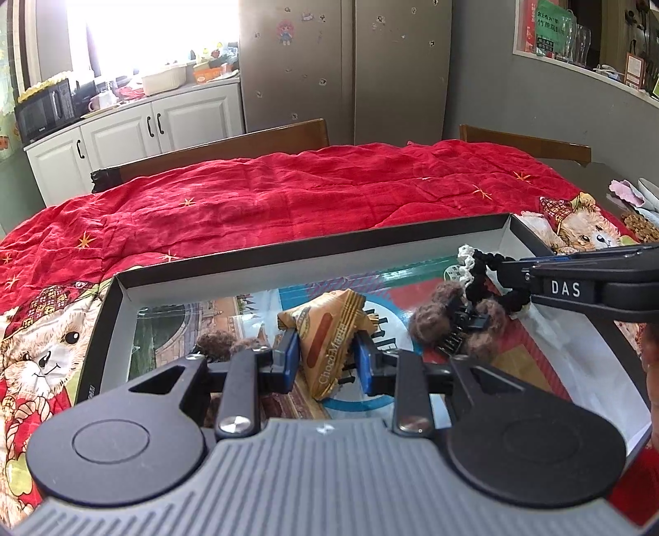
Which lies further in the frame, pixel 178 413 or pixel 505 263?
pixel 505 263

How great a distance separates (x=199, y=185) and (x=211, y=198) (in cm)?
4.1

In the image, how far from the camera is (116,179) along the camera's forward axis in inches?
17.88

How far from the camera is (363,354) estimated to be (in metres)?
0.115

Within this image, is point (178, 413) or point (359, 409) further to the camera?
point (359, 409)

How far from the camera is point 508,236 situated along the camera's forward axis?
0.760 feet

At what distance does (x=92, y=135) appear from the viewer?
3.800 ft

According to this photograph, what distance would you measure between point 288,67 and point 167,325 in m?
1.124

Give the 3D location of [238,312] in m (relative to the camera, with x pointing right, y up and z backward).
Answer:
(-0.058, -0.033, -0.193)

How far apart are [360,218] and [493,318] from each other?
0.542ft

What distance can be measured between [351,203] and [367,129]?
105.9 centimetres

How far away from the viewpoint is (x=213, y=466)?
45 millimetres

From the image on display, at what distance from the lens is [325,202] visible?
12.04 inches

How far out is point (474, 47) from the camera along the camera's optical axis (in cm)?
98.2

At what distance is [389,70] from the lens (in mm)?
1078

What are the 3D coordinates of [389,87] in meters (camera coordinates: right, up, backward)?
(0.264, 0.736, -1.123)

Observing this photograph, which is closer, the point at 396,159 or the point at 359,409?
the point at 359,409

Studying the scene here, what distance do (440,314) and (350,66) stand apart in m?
1.196

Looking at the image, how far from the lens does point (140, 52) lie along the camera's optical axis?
1.292m

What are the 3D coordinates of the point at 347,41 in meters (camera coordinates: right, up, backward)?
(0.084, 0.860, -0.971)

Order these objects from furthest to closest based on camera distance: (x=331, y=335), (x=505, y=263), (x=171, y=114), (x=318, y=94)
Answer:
(x=171, y=114) > (x=318, y=94) > (x=505, y=263) > (x=331, y=335)

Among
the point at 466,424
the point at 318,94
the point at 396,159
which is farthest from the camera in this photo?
the point at 318,94

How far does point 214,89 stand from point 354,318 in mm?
1518
